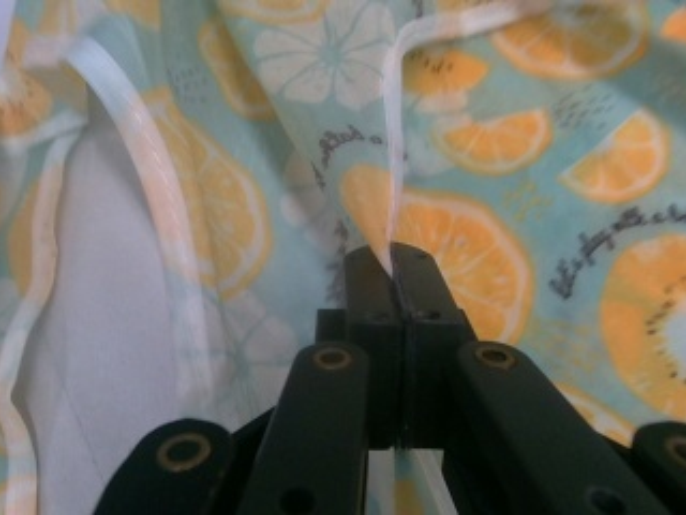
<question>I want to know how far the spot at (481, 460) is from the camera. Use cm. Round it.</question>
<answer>Roughly 6 cm</answer>
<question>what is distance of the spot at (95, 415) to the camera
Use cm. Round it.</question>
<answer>Roughly 12 cm</answer>
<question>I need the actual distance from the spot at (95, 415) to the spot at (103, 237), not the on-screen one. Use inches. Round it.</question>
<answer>Roughly 2 in</answer>
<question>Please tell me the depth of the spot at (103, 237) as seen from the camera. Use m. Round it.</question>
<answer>Roughly 0.14 m</answer>
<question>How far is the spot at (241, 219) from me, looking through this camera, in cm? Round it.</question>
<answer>Roughly 12 cm</answer>
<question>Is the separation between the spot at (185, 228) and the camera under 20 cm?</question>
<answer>Yes</answer>
